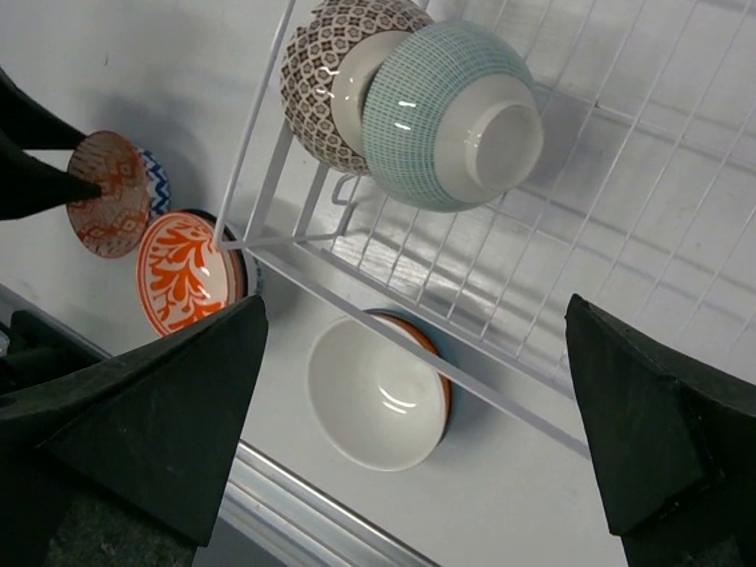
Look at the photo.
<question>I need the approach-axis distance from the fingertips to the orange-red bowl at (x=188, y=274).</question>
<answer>203mm forward.</answer>
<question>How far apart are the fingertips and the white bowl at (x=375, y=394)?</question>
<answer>approx 295mm</answer>
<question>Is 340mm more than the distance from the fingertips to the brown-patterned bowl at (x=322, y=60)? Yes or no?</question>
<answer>Yes</answer>
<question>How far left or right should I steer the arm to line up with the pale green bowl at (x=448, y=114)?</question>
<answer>13mm right, more or less.</answer>
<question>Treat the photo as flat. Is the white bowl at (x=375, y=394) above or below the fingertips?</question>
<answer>In the photo, the white bowl at (x=375, y=394) is below the fingertips.</answer>
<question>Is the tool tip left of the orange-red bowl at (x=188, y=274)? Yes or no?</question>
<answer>No</answer>
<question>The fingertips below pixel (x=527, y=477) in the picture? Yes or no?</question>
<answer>No.</answer>
